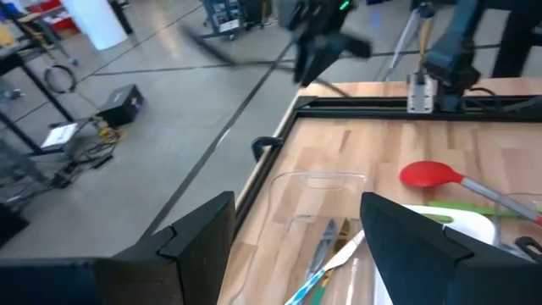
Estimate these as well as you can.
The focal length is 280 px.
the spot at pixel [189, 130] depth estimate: 2.52m
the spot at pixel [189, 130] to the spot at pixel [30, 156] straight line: 1.77m
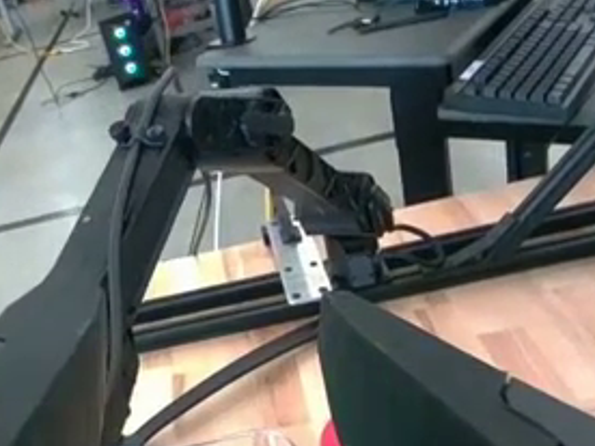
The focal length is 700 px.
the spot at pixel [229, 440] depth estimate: 0.65m
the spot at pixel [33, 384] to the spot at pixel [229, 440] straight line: 0.61m
